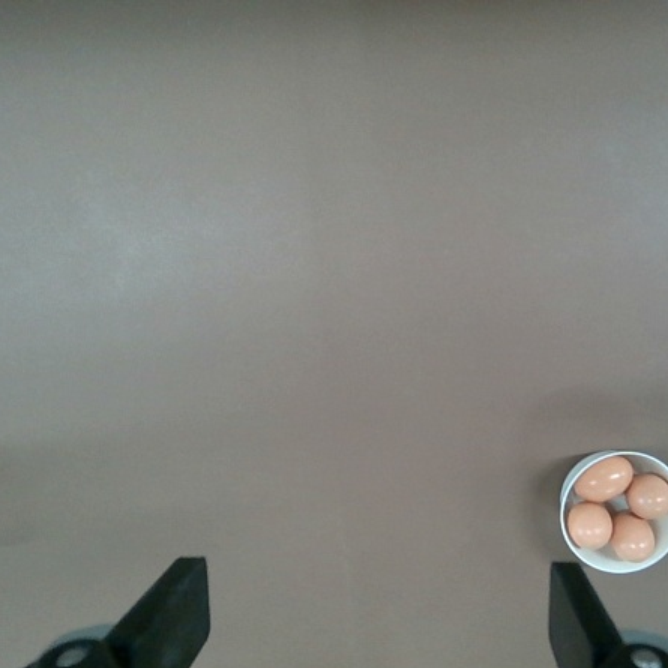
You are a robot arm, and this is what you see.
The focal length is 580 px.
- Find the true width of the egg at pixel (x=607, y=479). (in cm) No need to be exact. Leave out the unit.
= 4
